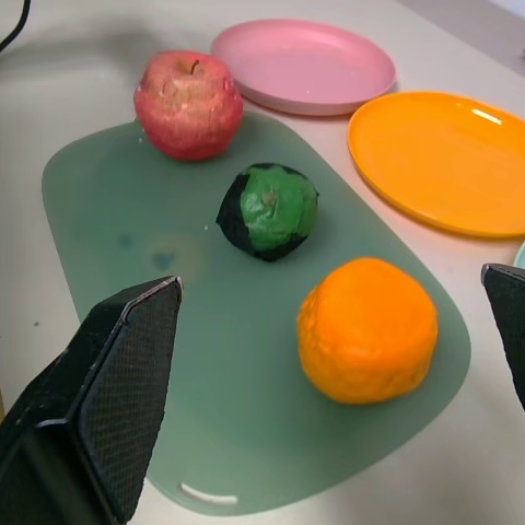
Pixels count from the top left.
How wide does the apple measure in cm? 7.6 cm
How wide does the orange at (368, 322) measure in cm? 6.7 cm
